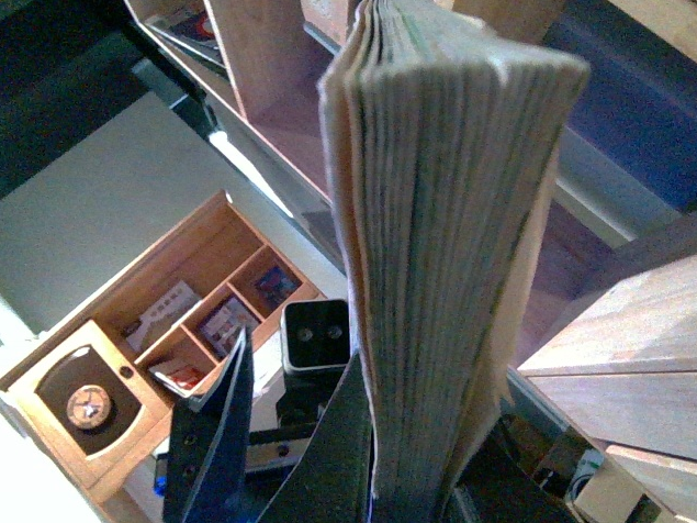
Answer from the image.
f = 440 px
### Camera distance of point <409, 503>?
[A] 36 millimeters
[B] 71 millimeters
B

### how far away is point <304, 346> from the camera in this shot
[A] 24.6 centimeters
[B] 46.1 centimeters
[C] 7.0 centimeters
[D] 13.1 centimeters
A

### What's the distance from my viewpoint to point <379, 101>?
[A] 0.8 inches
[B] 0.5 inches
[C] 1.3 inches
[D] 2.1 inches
D

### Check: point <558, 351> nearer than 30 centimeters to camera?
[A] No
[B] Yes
A

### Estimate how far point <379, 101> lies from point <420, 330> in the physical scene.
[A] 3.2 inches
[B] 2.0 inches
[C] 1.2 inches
C

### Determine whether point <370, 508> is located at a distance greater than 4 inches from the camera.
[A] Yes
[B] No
B

